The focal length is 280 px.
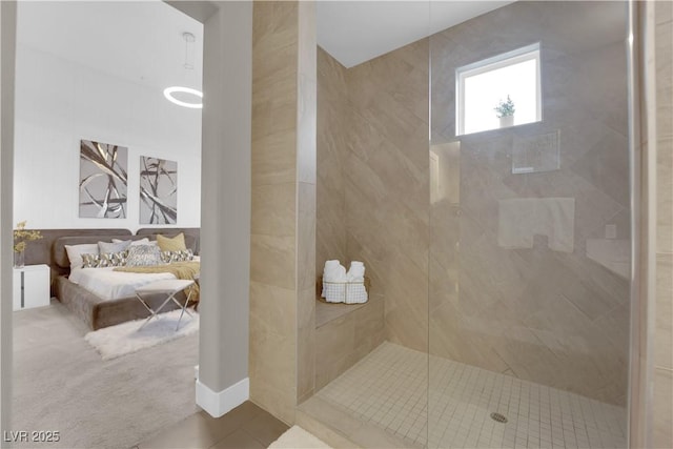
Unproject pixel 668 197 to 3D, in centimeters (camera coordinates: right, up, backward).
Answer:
(96, 8, -81)

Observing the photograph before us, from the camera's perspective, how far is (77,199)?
3.90 meters

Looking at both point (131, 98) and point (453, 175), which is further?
point (131, 98)

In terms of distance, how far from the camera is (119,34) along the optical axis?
310cm

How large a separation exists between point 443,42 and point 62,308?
501 centimetres

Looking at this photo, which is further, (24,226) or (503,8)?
(24,226)

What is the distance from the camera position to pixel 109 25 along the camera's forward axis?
116 inches

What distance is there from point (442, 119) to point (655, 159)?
5.30ft

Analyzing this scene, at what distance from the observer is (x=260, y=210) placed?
1.74m

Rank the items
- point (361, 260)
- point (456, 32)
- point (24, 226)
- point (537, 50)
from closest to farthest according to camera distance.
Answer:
point (537, 50) → point (456, 32) → point (361, 260) → point (24, 226)

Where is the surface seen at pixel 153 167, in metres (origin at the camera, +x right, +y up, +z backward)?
(-3.08, 0.95, -4.65)

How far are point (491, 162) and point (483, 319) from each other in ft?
3.80

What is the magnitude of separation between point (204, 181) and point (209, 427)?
4.54ft

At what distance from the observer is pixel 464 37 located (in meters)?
2.19

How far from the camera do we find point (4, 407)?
102 centimetres

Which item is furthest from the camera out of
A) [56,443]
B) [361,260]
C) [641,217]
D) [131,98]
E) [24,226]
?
[131,98]

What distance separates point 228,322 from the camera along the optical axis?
166cm

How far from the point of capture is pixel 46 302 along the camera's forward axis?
11.3ft

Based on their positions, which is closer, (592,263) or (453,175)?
(592,263)

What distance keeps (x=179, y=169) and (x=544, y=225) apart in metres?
5.39

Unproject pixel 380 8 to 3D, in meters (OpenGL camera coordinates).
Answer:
(0.34, 1.70, -2.19)

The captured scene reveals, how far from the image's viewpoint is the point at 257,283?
1.76 m

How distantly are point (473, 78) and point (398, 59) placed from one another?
85 centimetres
